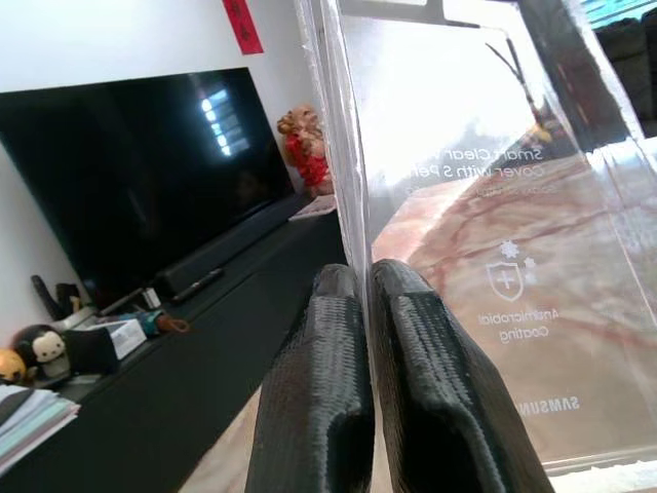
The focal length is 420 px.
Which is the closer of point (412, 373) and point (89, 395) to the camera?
point (412, 373)

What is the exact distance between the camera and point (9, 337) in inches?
41.82

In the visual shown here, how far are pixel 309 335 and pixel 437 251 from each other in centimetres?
9.6

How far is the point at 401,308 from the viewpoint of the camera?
0.070 metres

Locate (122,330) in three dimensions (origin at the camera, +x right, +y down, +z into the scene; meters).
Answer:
(-0.480, 0.196, 0.938)

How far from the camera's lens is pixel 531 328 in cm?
12.8

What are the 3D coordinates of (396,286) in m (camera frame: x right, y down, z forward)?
(0.011, 0.008, 0.076)

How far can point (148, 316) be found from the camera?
3.232 ft

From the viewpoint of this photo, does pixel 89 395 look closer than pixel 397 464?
No

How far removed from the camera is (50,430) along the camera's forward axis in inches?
29.27

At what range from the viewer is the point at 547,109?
0.156m

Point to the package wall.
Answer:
(494, 205)

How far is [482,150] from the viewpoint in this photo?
0.152 meters

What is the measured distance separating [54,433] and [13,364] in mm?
316

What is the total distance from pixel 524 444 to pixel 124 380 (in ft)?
3.246

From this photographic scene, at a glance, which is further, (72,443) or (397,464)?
(72,443)

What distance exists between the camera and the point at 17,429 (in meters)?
0.726

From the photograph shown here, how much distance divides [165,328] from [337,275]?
1006 mm
